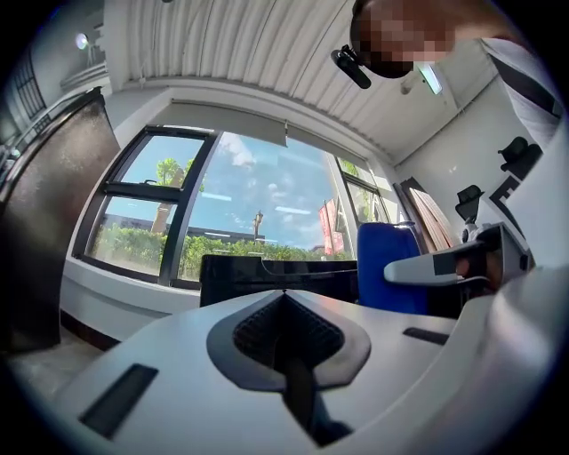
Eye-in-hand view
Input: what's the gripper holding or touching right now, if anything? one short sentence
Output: it doesn't look like it's holding anything.
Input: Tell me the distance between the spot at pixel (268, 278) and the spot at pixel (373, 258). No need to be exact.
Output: 13 centimetres
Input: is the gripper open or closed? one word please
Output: closed
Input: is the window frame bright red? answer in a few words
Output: no, it's black
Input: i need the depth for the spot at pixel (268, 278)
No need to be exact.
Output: 14 centimetres
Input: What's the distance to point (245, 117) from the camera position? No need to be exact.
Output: 150 centimetres
